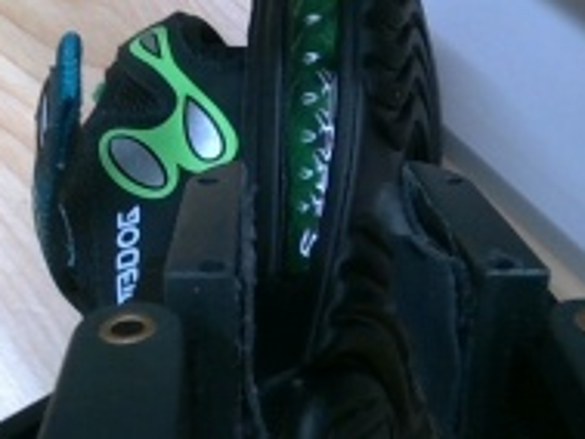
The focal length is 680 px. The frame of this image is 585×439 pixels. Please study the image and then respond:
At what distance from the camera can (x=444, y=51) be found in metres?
0.208

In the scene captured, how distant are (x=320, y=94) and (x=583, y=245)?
10.8 centimetres

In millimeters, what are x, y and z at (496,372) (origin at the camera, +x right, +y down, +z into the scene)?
(22, 17, 76)

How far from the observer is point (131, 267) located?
0.364 ft

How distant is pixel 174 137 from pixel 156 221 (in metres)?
0.017

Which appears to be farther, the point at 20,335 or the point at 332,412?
the point at 20,335

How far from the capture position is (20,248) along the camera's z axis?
0.195 m

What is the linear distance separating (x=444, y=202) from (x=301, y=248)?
0.86 inches

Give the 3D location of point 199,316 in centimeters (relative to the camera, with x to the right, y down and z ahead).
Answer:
(-1.0, 1.0, 7.3)

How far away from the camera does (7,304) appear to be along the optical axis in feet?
0.619

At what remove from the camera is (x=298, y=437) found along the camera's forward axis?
0.092m

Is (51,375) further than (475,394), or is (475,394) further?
(51,375)

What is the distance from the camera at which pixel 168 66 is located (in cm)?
13.3

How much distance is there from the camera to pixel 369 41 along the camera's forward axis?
0.113 meters

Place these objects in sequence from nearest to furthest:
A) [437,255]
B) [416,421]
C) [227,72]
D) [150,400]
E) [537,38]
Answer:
[150,400], [437,255], [416,421], [227,72], [537,38]

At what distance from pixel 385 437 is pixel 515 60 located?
0.145m

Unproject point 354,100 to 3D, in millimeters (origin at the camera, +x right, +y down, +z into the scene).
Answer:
(10, -19, 107)

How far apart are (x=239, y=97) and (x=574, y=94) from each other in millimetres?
122

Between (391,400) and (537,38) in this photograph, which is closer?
(391,400)

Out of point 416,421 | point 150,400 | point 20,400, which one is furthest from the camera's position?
point 20,400

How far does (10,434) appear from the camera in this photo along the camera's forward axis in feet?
0.215

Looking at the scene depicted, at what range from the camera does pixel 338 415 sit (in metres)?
0.094

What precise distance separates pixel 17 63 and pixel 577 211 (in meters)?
0.179
